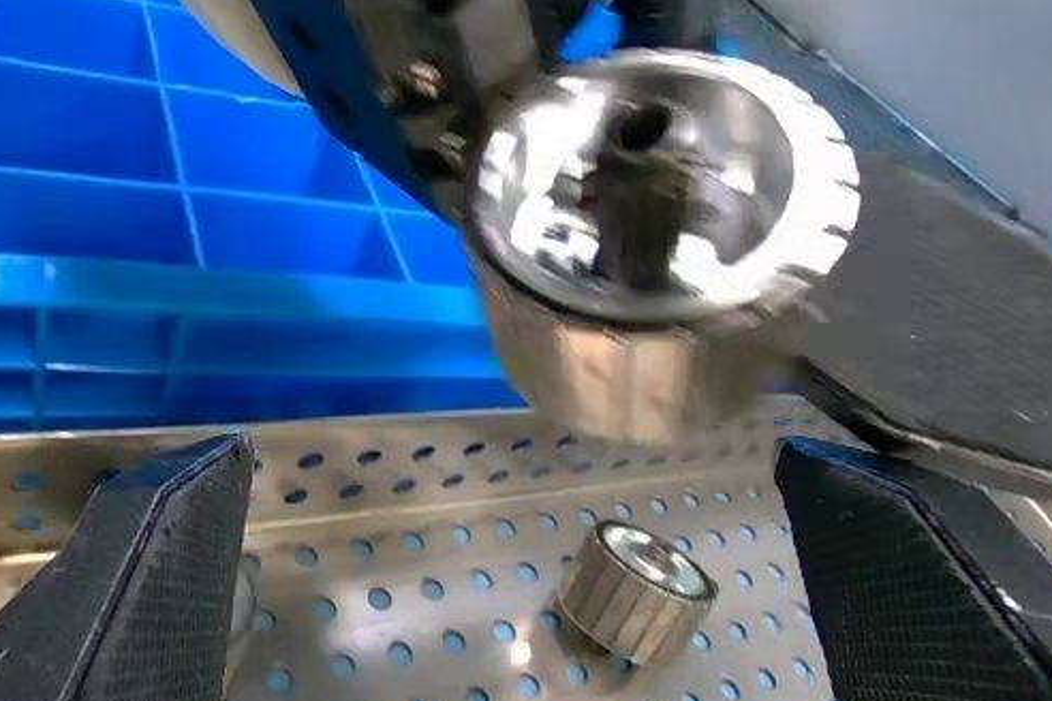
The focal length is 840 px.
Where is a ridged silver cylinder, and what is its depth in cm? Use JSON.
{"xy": [633, 593], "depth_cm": 19.9}
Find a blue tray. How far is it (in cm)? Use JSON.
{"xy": [272, 283], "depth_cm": 17.9}
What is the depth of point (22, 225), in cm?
21.1
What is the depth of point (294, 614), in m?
0.193
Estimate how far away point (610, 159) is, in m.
0.077
